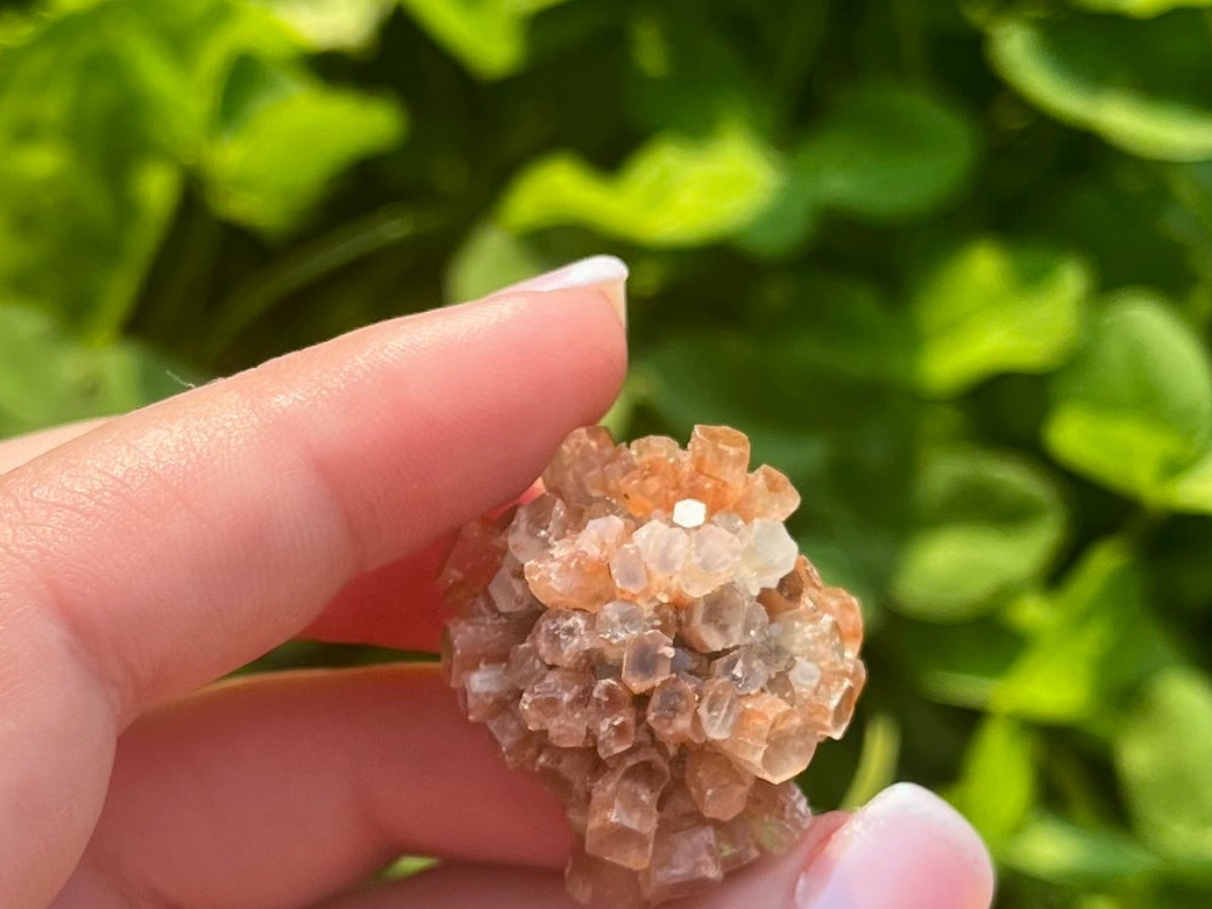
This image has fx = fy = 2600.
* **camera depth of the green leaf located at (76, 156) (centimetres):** 36.0
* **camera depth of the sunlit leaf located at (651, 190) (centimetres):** 33.5
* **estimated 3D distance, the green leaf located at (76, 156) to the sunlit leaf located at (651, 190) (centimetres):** 8.4
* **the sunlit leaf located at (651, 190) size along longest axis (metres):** 0.036
